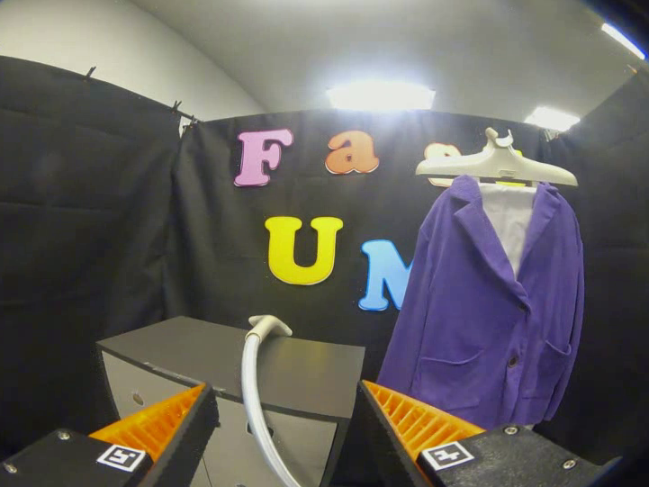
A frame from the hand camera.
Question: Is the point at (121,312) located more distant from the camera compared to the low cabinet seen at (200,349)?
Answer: Yes

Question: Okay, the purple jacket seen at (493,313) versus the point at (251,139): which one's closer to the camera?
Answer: The purple jacket seen at (493,313)

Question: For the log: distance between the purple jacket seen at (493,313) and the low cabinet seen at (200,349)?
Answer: 59.5 centimetres

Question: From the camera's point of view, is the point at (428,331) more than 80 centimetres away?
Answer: No

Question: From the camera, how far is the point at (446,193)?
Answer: 55.3 centimetres

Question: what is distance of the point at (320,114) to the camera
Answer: 123.5 centimetres

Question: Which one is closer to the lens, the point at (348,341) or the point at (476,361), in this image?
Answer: The point at (476,361)

